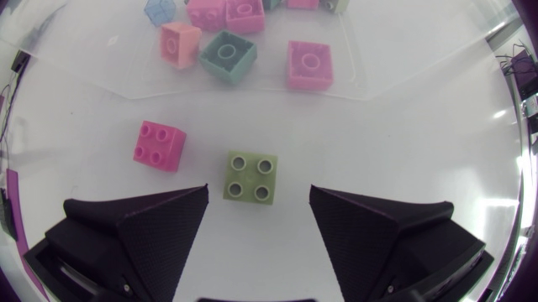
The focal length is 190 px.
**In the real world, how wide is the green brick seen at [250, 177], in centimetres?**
3.0 centimetres.

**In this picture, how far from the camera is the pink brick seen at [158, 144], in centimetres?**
11.9 centimetres.

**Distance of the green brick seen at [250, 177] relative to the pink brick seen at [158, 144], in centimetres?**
6.8 centimetres.

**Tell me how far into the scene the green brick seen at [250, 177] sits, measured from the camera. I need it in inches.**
4.5 inches.

